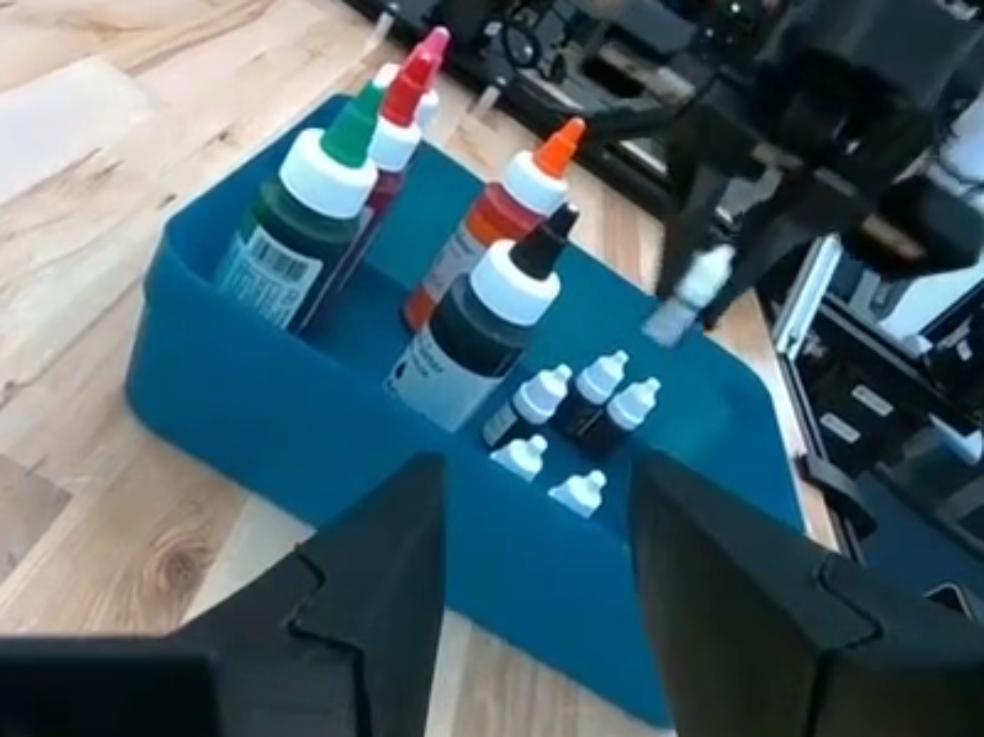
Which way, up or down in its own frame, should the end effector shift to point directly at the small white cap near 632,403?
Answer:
Down.
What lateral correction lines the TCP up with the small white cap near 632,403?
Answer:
Right: 6.6 centimeters.
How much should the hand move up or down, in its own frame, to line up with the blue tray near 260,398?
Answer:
Down: 4.2 centimeters.
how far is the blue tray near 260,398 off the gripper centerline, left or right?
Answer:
Left: 7.6 centimeters.
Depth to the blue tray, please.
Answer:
24.7 centimeters.
